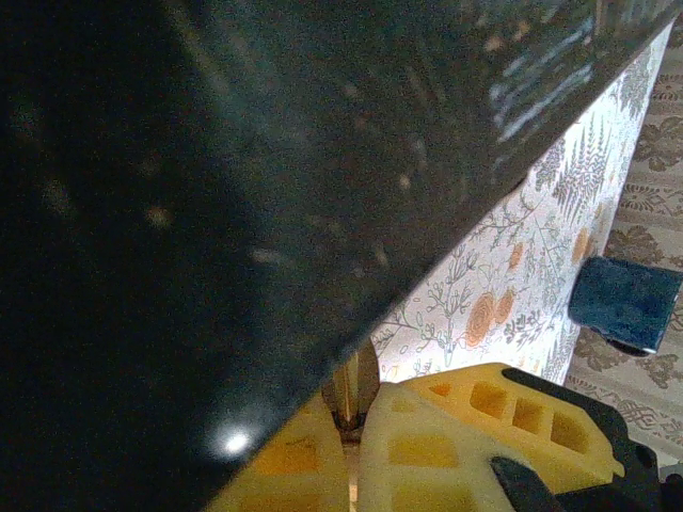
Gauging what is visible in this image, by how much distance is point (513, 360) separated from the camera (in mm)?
360

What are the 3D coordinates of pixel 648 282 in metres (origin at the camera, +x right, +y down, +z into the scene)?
(0.303, 0.025, 0.411)

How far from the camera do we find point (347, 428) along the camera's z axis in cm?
8.7

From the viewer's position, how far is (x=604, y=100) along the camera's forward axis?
0.355m

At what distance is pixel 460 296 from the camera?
24.2cm

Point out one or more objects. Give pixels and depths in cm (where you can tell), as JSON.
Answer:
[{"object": "padlock", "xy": [352, 386], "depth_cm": 8.7}, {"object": "box", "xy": [213, 192]}]

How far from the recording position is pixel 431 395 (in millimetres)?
124

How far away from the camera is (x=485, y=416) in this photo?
12.1cm

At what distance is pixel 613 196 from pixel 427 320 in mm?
390

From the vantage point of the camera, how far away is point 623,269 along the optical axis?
1.419ft

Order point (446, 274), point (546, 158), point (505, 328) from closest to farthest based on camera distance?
point (446, 274) → point (546, 158) → point (505, 328)

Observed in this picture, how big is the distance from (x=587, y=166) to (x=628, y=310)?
0.514 ft

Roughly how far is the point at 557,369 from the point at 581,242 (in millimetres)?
176

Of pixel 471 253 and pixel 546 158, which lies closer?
pixel 471 253

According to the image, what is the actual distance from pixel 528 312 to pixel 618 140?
0.224 meters

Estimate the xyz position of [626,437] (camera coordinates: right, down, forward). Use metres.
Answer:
(0.086, 0.055, 0.125)

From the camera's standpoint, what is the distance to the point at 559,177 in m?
0.320

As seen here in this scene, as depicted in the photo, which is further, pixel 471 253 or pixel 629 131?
pixel 629 131
